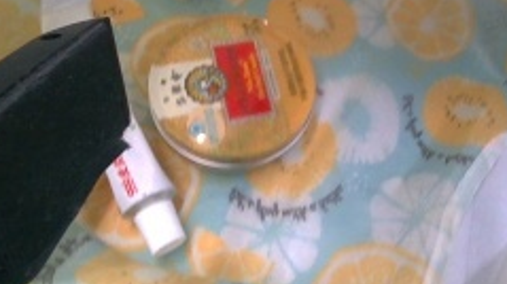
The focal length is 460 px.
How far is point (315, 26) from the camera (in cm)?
24.6
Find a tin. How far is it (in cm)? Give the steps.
Position in the image: (232, 90)
Edge pixels: (149, 92), (315, 92)
Apparent span = 315 - 149 = 166 px
Physical span ≈ 6.8 cm
Depth = focal length * physical span / apparent span = 460 * 6.8 / 166 = 18.8 cm
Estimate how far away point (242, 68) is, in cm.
20.0
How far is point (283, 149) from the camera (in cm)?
19.0
